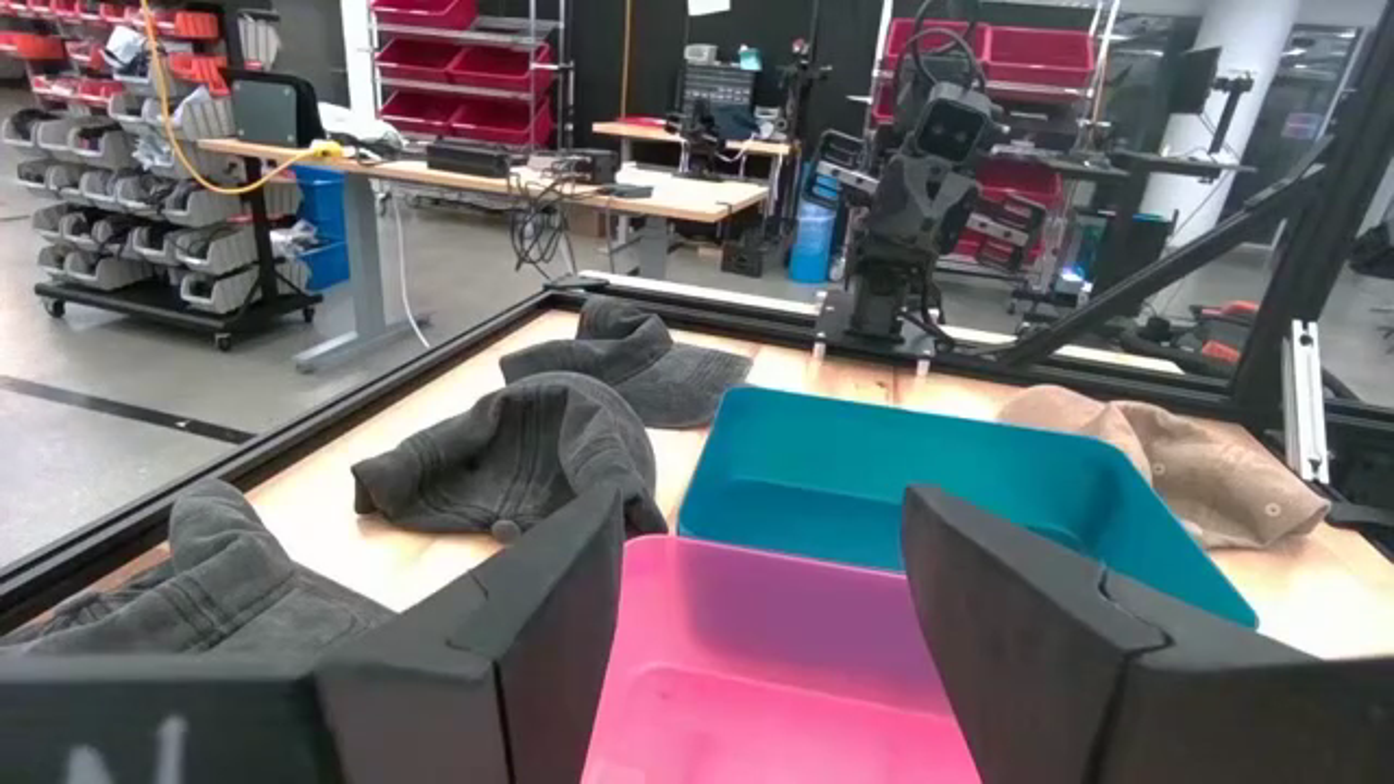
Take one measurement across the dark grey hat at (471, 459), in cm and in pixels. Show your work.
True size ≈ 17.5 cm
Endpoints: (353, 466), (651, 450)
Size in pixels = √((651 − 353)² + (466 − 450)²) = 298 px
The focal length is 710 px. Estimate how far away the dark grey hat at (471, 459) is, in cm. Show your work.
Depth = focal length × true size / size in pixels = 710 × 17.5 / 298 = 41.7 cm
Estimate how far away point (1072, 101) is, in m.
3.64
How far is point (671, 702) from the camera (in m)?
0.32
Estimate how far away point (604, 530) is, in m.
0.09
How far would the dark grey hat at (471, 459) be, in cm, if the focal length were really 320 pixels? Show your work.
Depth = focal length × true size / size in pixels = 320 × 17.5 / 298 = 18.8 cm
